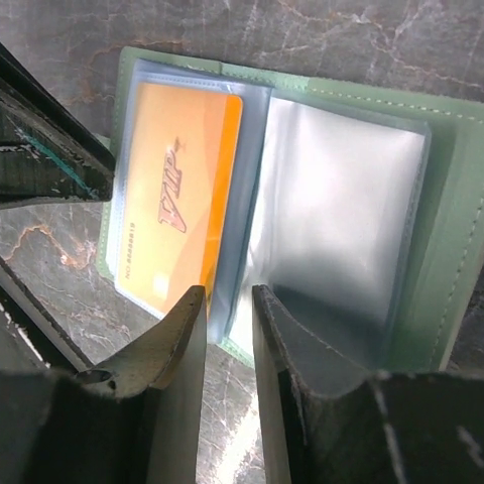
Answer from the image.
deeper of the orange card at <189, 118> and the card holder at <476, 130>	the orange card
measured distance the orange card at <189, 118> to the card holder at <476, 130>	9 cm
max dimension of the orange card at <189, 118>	8 cm
